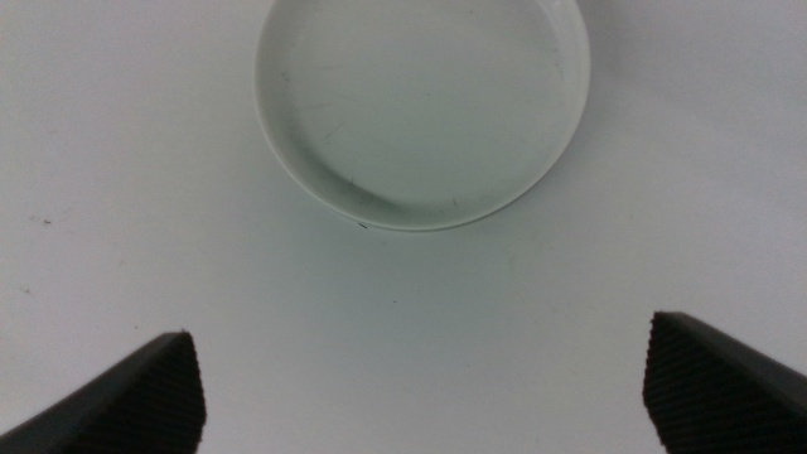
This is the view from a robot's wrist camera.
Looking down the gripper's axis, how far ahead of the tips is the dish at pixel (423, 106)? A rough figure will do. Looking down the gripper's axis, the fingertips are behind the dish by 0.23m.
